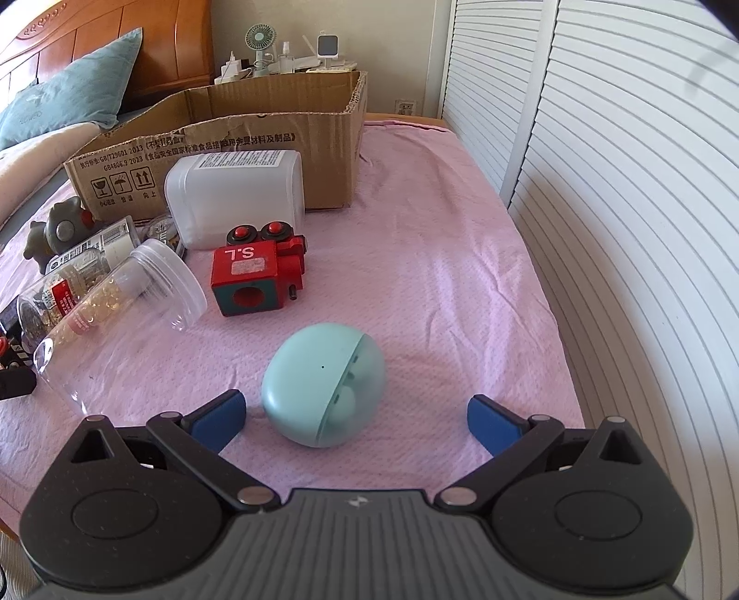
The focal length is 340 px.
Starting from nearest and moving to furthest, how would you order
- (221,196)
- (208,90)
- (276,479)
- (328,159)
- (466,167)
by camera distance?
(276,479)
(221,196)
(328,159)
(466,167)
(208,90)

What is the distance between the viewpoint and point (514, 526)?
0.045 m

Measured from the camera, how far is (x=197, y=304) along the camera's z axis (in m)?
0.162

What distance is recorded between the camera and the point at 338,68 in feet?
2.922

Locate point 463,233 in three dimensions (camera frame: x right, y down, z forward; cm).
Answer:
(7.6, -6.0, 23.5)

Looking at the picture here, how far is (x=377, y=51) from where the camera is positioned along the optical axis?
1.011 metres

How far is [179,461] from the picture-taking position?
0.065 meters

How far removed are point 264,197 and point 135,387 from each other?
131 mm

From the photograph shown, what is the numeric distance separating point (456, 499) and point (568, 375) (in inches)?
5.92

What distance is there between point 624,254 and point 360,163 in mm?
320

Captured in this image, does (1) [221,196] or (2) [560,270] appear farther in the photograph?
(2) [560,270]

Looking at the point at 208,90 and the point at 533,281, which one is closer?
the point at 533,281

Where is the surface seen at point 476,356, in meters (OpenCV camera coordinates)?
(0.061, 0.020, 0.168)

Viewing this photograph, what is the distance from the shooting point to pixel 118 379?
0.154 m

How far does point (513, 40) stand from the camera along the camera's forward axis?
51.2 cm

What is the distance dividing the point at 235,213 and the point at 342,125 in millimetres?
87

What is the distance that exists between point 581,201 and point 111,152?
540 millimetres

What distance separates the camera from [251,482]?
6.0cm

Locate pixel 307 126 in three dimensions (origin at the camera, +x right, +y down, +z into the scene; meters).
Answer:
(-0.032, -0.122, 0.195)

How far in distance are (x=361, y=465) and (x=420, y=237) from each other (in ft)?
0.528

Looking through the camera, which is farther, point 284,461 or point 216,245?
point 216,245

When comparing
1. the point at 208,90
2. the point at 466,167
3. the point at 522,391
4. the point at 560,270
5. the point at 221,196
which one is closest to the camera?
the point at 522,391

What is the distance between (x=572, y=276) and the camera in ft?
1.393
